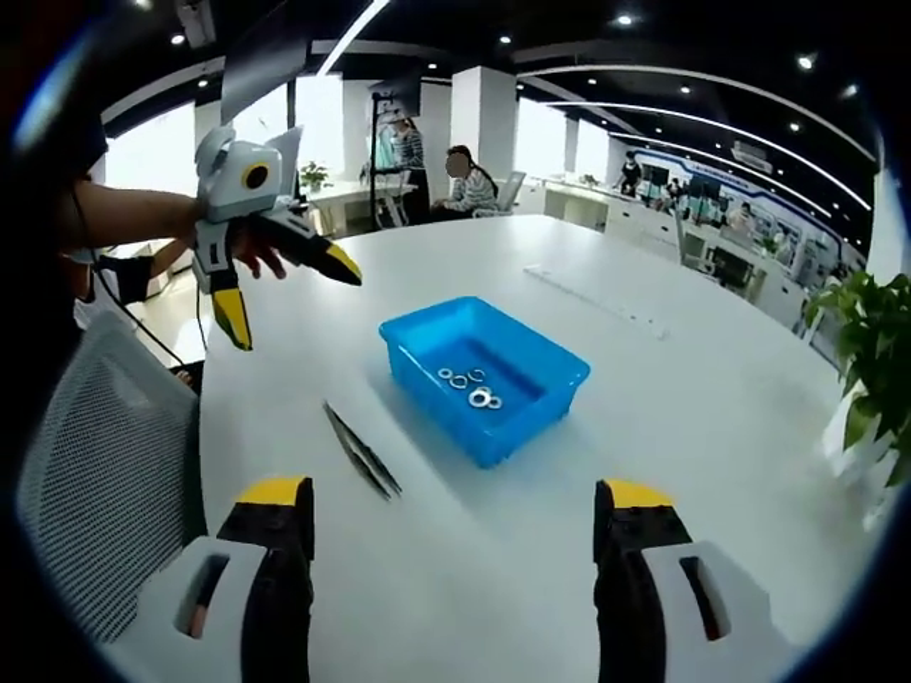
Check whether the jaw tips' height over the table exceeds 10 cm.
no

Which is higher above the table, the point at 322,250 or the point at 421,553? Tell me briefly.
It's the point at 322,250.

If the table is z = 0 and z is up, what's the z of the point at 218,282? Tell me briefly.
It's 13.7 cm up.

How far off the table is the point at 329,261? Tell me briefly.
Its height is 11.3 cm.

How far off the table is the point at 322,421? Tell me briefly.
It's 0.0 cm up.

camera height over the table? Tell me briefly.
It's 20.1 cm up.

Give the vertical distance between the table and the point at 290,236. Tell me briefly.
Its height is 14.2 cm.

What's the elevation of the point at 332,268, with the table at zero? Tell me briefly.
Its height is 10.5 cm.

